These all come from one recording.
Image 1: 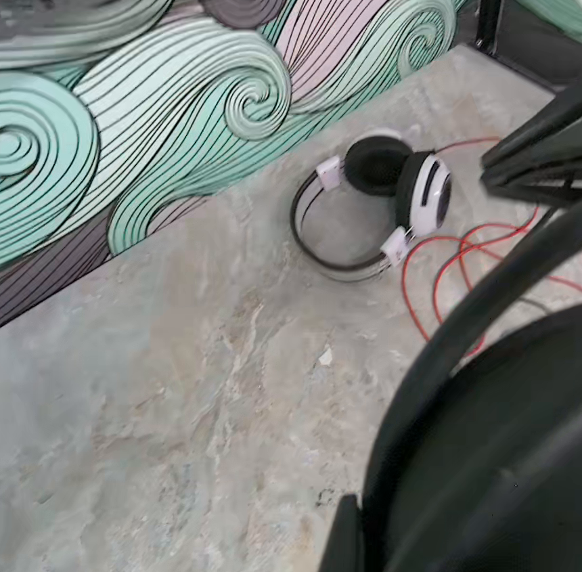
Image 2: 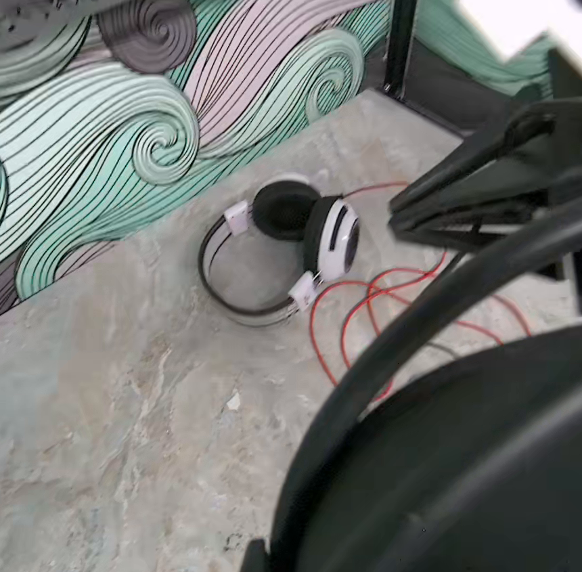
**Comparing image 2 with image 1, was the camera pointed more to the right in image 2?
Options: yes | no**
yes

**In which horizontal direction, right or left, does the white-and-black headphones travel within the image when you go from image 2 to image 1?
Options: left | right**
right

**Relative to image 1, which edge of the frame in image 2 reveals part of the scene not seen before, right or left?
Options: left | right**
right

